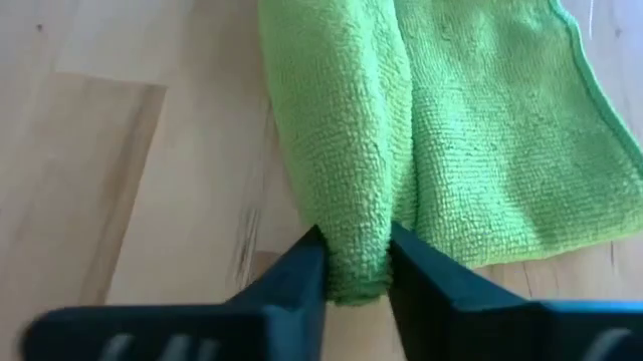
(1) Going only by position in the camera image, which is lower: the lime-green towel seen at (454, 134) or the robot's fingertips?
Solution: the robot's fingertips
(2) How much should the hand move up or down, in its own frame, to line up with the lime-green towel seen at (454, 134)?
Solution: 31 mm up
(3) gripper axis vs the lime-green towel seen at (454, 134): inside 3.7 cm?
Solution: no
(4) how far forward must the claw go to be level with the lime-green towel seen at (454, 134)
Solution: 19 mm
